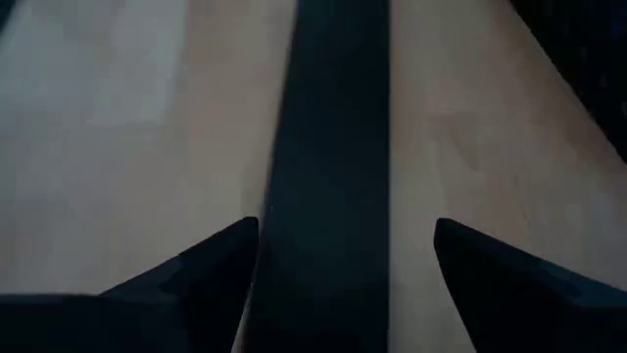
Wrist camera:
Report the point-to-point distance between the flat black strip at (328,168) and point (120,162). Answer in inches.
4.0
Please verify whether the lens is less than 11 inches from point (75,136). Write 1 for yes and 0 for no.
1
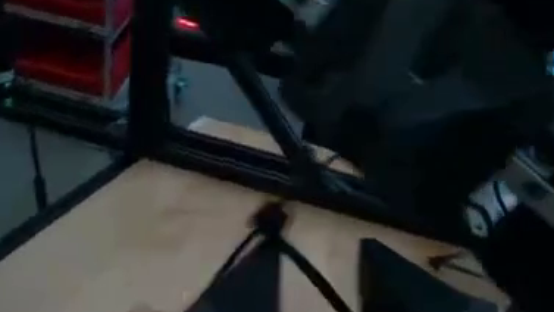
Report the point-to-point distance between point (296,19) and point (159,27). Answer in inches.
15.0
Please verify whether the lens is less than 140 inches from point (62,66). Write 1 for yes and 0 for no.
1
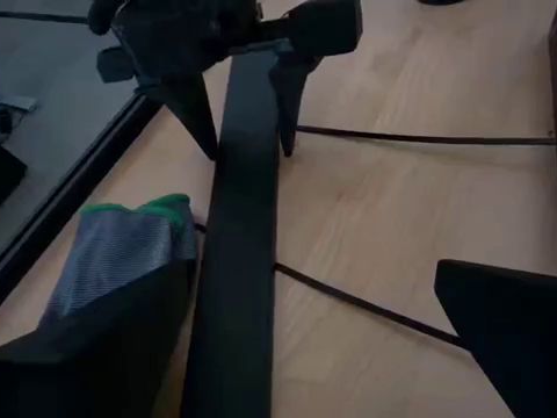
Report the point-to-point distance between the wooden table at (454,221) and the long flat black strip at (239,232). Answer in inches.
5.6
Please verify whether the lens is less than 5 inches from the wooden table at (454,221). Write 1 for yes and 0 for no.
0
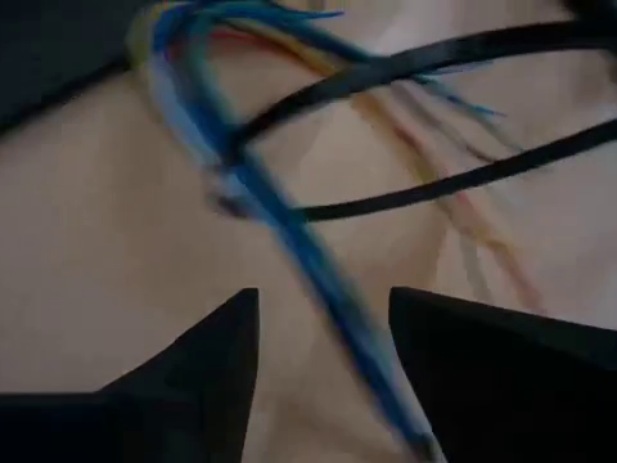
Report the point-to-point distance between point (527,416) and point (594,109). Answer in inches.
18.4
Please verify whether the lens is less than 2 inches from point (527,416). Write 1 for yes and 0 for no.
0
